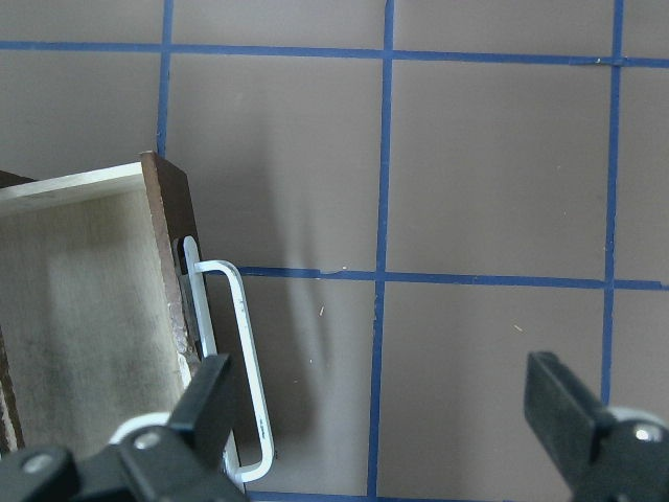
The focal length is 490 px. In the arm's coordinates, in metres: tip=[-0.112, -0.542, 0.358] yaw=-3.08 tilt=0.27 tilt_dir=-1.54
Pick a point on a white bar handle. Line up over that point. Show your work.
White bar handle: at (247, 473)
Going straight down, the gripper lands at: (359, 307)
Gap right in the image ≈ -0.089 m
Gap up in the image ≈ -0.119 m
Image right, in the arm's axes = (cos(yaw), sin(yaw)) = (cos(-3.08), sin(-3.08)) = (-0.998, -0.062)
Image up, in the arm's axes = (-sin(yaw), cos(yaw)) = (0.062, -0.998)
Move = gap right * image right + gap up * image up = -0.089 * (-0.998, -0.062) + (-0.119) * (0.062, -0.998) = (0.081, 0.124) m
Target = tip + move = (-0.112, -0.542) + (0.081, 0.124) = (-0.031, -0.418) m
Length of the move = sqrt(0.081^2 + 0.124^2) = 0.148 m
Already lined up (within 0.02 m)? 0.148 >= 0.02, so no
